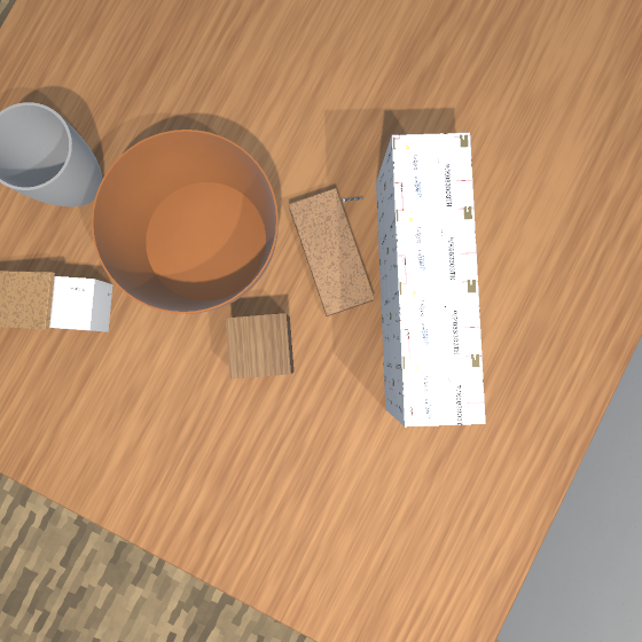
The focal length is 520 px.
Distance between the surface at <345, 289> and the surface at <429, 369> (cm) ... 14.3 centimetres
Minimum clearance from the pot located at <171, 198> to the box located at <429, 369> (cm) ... 9.9 centimetres
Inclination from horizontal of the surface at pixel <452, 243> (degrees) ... 0°
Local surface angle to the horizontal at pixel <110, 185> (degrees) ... 85°
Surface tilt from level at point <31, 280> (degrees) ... 17°
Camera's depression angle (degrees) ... 87°
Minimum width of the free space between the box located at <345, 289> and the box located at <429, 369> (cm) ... 0.8 centimetres
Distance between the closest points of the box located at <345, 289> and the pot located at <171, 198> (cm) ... 2.2 centimetres
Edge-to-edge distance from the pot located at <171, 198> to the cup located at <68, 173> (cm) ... 2.8 centimetres
